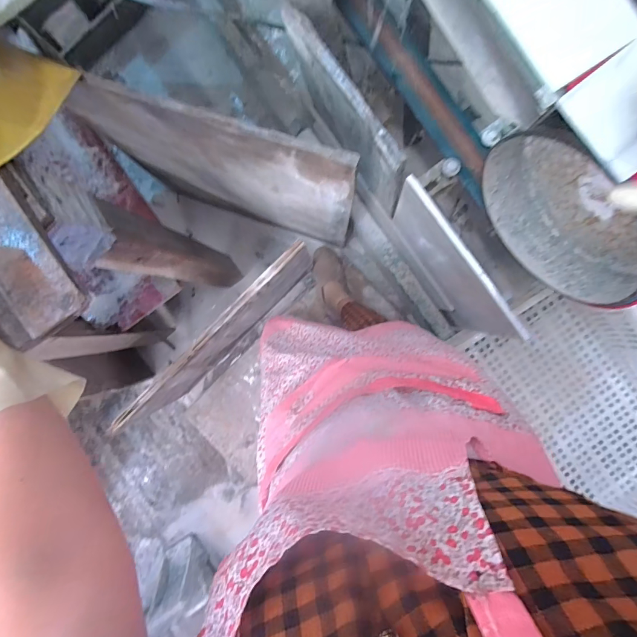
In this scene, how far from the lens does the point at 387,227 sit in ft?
2.910

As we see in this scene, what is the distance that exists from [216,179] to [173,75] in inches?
25.41

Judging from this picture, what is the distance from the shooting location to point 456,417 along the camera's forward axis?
35.2 centimetres

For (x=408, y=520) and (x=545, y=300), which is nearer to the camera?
(x=408, y=520)

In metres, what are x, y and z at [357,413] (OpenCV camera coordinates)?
(0.040, 0.098, 0.378)

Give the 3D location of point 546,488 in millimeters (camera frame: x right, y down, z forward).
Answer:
(138, 103, 222)

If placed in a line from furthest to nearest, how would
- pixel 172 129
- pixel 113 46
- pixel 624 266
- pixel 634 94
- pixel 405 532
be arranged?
pixel 113 46, pixel 172 129, pixel 624 266, pixel 634 94, pixel 405 532

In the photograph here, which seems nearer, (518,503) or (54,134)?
(518,503)

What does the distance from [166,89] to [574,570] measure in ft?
4.686

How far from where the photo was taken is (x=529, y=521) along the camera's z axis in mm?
186

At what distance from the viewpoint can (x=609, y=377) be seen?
90.7cm

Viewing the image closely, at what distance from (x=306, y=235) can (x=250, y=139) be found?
548 mm

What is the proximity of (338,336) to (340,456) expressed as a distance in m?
0.300

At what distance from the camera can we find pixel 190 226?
1162 millimetres

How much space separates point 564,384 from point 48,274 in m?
1.070

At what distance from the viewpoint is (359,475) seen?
0.849ft

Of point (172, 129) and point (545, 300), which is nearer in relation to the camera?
point (172, 129)

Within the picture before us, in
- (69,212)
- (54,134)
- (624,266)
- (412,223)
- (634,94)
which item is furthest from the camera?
(54,134)

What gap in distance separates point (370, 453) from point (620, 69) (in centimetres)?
42.0

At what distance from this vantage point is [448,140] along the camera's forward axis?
63.5cm

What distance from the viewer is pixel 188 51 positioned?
1183 mm

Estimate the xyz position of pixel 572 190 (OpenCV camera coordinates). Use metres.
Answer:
(0.371, -0.187, 0.534)

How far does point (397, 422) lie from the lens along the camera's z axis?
1.104ft
